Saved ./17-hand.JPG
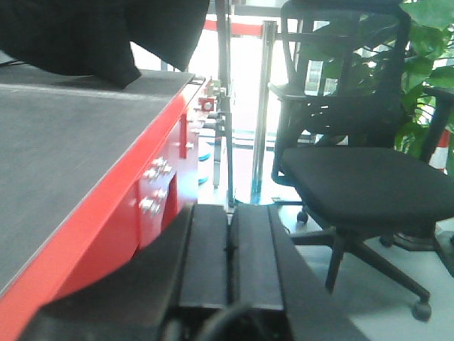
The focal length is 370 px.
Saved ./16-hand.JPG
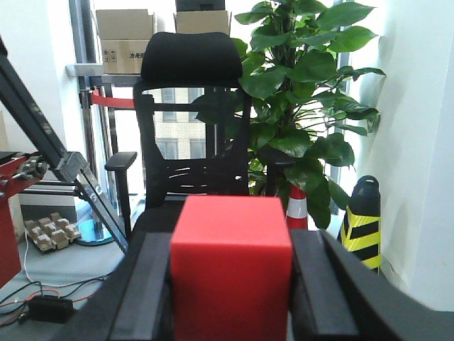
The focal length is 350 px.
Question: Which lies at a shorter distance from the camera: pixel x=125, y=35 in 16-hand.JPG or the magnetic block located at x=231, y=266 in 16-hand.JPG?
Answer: the magnetic block located at x=231, y=266 in 16-hand.JPG

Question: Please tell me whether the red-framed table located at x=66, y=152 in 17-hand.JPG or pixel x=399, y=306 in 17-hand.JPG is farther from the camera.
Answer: pixel x=399, y=306 in 17-hand.JPG

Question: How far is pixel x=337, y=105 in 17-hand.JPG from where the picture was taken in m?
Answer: 1.36 m

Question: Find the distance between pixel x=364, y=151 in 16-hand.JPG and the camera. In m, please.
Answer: 1.81 m

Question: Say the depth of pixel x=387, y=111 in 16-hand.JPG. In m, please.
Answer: 1.55 m

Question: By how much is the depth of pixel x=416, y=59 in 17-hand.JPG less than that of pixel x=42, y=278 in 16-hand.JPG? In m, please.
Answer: 0.35 m

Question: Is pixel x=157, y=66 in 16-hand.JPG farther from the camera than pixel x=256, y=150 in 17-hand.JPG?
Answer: no

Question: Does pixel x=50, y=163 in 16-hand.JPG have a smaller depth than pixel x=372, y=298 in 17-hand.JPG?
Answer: yes

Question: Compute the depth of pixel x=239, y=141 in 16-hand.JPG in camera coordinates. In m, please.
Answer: 1.47 m

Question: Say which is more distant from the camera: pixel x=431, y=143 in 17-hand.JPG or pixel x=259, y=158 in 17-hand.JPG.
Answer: pixel x=259, y=158 in 17-hand.JPG

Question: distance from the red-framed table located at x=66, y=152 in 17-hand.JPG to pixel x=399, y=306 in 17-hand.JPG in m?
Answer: 1.24 m

